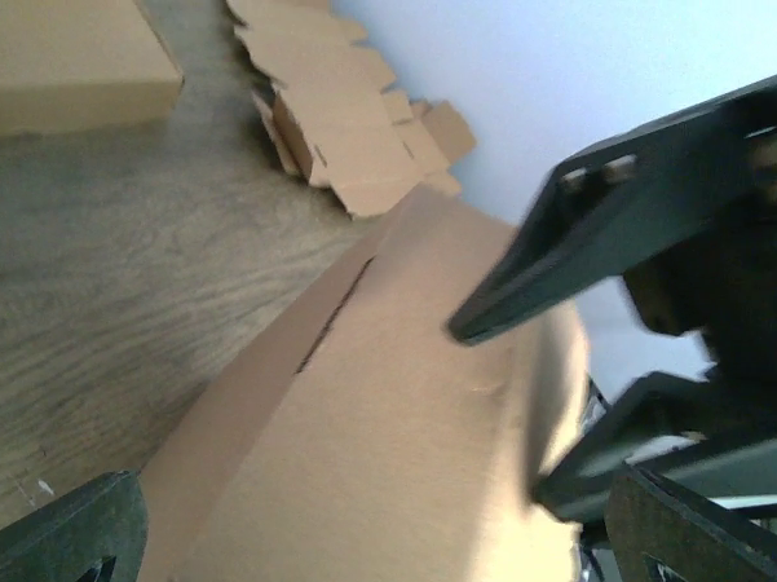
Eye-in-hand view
Stitching this image onto the left end of a panorama, would the cardboard at 51,65 sit nearer the stitch line than the far edge?
=> No
Which side should I shove the cardboard at 51,65 from, left or right, so it slides out of the frame across the closer side edge?
=> Right
